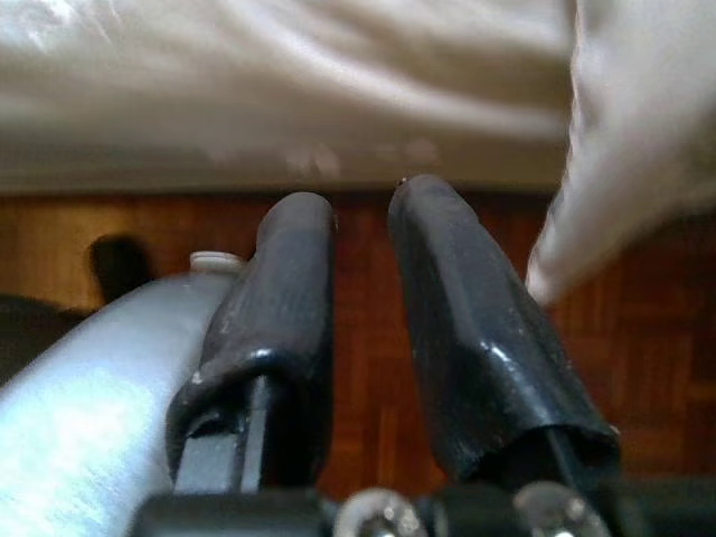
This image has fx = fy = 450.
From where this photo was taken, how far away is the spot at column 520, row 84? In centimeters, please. About 20.2cm.
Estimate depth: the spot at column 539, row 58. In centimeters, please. Close to 19.3cm.
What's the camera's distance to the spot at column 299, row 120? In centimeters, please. The spot at column 299, row 120 sits about 23.3cm away.
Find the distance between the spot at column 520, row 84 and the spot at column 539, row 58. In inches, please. It's about 0.5in.
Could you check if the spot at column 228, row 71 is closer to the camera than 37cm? Yes.
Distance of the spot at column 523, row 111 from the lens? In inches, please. That's 8.3in.
